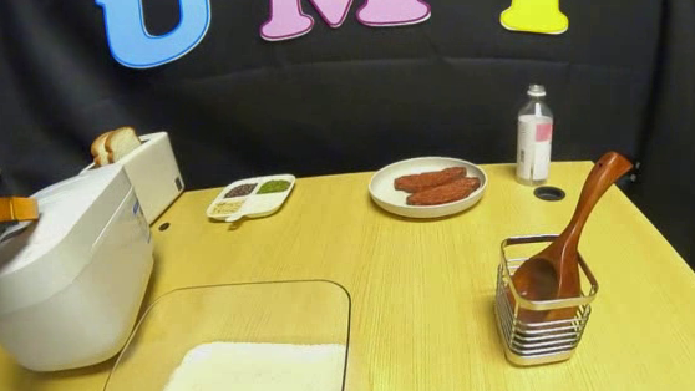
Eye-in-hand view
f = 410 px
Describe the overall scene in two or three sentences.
A light wooden table is set with food and kitchen items, including a toaster with bread, a plate of reddish-brown meat-like pieces and a clear container holding something white. A bottle, a divided dish and a wire holder with a wooden utensil are also on the table. Behind it hangs a black cloth with colourful letters.

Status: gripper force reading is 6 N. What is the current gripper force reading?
6 N

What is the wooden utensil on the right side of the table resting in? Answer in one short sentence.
It is resting in a metal wire basket.

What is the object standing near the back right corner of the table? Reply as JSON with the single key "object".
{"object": "bottle"}

What depth does the camera see the small bottle @ x=533, y=136 at?
I'd estimate 619 mm.

Give me the depth of the wooden spoon @ x=571, y=234.
Roughly 306 mm from the viewpoint.

